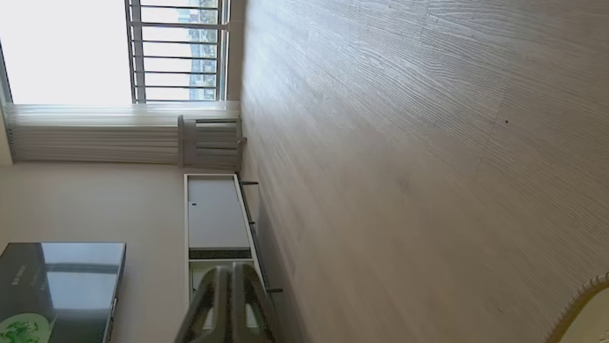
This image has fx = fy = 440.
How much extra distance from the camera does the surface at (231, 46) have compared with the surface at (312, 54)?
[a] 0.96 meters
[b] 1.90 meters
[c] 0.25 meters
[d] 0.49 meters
b
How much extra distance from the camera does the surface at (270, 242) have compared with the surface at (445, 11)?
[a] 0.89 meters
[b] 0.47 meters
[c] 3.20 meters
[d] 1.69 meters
d
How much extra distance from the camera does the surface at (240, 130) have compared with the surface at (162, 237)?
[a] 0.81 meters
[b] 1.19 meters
a
